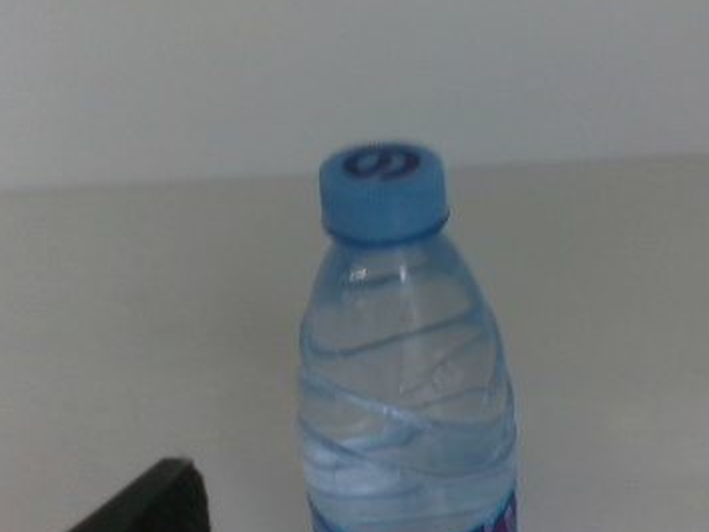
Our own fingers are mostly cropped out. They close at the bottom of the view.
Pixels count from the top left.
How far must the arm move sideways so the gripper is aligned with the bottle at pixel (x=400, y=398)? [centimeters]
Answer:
Looks like 1.5cm left.
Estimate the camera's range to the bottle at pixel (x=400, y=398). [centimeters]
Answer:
Depth: 22.6cm.
